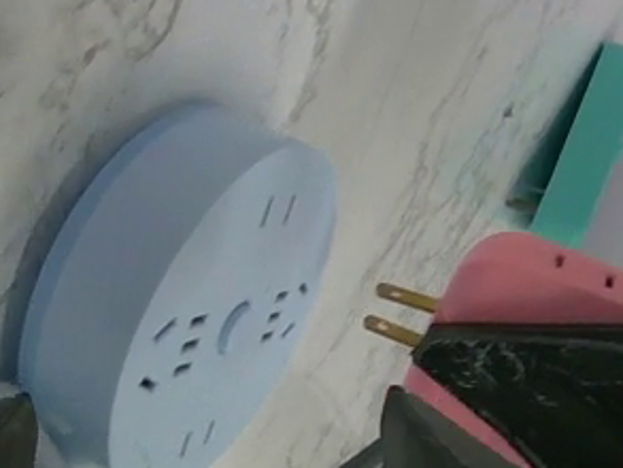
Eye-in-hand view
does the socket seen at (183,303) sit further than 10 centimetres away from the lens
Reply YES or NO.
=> YES
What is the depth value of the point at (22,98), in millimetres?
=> It's 159 millimetres away.
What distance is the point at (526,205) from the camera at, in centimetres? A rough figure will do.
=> Somewhere near 56 centimetres.
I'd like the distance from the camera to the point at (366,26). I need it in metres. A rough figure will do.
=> I'd estimate 0.27 metres.
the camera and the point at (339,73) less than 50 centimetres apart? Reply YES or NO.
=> YES
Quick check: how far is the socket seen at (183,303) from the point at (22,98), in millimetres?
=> 55 millimetres
